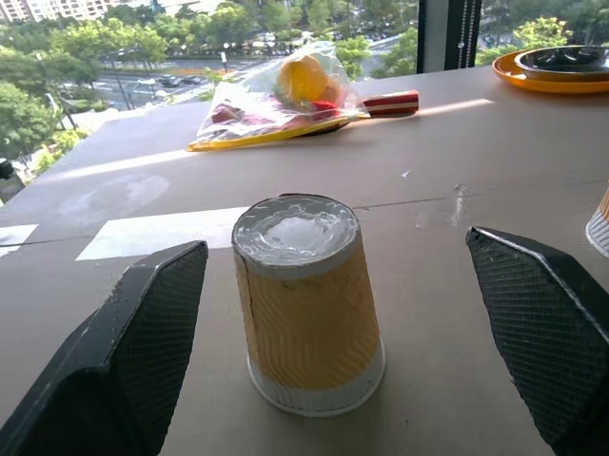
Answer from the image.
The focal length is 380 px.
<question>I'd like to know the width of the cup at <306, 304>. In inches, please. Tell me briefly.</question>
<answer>The cup at <306, 304> is approximately 2.3 in in width.</answer>
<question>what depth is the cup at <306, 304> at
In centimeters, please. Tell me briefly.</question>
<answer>The camera sees the cup at <306, 304> at a depth of 14.9 cm.</answer>
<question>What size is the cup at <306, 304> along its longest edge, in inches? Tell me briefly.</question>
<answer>The length of the cup at <306, 304> is about 4.1 in.</answer>
